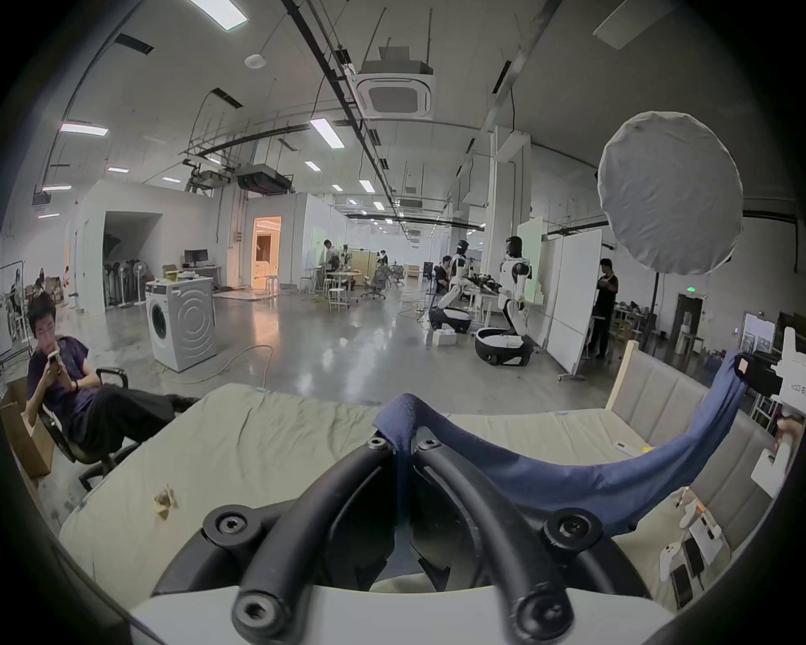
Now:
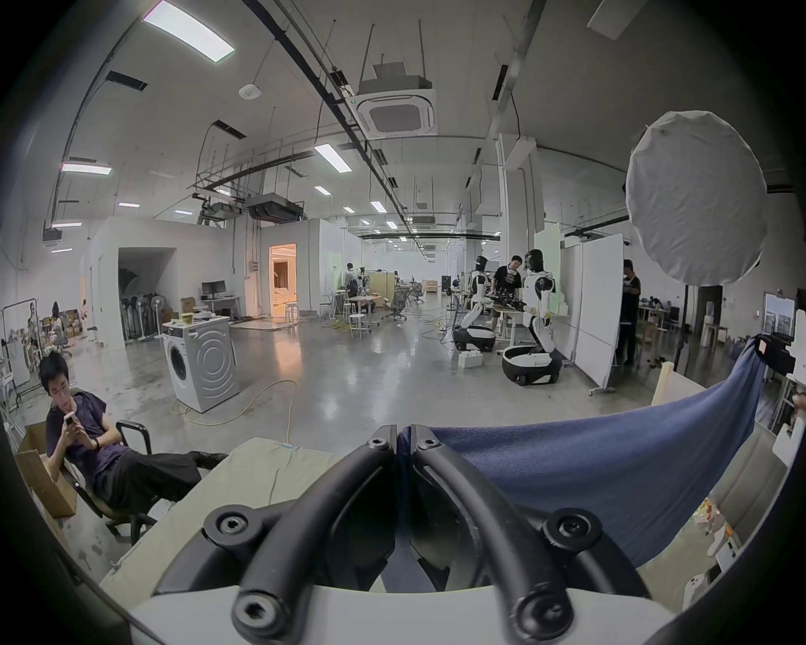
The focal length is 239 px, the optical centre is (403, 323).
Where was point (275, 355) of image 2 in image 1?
[253, 323]
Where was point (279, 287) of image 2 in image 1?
[261, 260]
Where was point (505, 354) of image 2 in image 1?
[478, 334]
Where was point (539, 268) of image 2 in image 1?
[517, 255]
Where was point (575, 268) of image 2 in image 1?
[554, 260]
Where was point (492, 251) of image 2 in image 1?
[476, 242]
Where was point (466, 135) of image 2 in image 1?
[462, 124]
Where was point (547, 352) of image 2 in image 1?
[519, 334]
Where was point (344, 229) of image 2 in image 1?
[331, 206]
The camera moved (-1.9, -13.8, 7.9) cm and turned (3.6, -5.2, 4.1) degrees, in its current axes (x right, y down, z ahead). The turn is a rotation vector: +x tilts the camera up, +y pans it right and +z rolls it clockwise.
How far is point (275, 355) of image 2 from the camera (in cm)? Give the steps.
Same point in image 1: (253, 323)
Lens distortion: too large to triangulate
Estimated depth: about 361.8 cm
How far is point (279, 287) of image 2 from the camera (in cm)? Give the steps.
Same point in image 1: (261, 260)
Lens distortion: too large to triangulate
Estimated depth: about 681.3 cm
